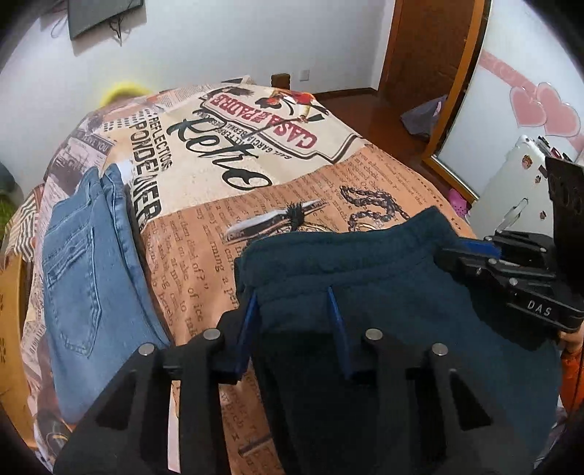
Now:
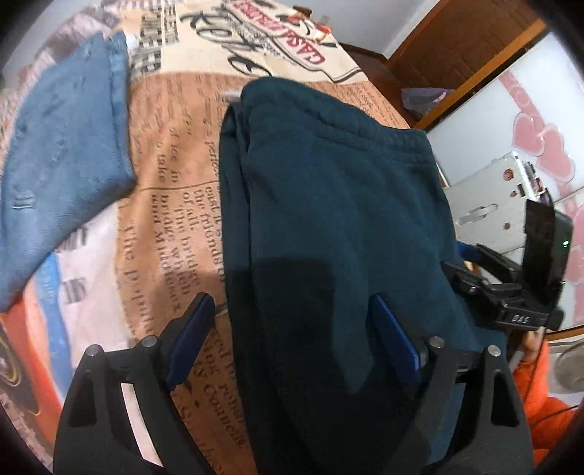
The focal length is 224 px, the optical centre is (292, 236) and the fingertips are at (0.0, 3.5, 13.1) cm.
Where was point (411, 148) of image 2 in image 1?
[426, 238]
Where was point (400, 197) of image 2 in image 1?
[423, 308]
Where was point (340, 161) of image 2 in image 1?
[349, 308]
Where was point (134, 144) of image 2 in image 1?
[161, 303]
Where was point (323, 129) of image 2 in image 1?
[327, 281]
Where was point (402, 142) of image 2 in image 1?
[414, 238]
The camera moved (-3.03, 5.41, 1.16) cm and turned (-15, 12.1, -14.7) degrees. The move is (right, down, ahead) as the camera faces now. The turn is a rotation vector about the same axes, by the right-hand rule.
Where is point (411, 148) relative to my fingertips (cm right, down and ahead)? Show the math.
In image 1: (426, 238)
Lens distortion: too large to triangulate
Depth by eye ≈ 16.1 cm
Right of the camera ≈ 10.1 cm
Down from the camera ≈ -7.5 cm
From the fingertips = (right, down, depth) - fingertips = (10.1, -7.5, 16.1) - (0.0, 3.5, 13.1) = (10.1, -11.0, 3.0) cm
Between the fingers? no
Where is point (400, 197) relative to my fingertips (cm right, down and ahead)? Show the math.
In image 1: (423, 308)
Lens distortion: too large to triangulate
Depth by eye ≈ 14.5 cm
Right of the camera ≈ 7.7 cm
Down from the camera ≈ -2.8 cm
From the fingertips = (right, down, depth) - fingertips = (7.7, -2.8, 14.5) - (0.0, 3.5, 13.1) = (7.7, -6.3, 1.4) cm
Between the fingers? no
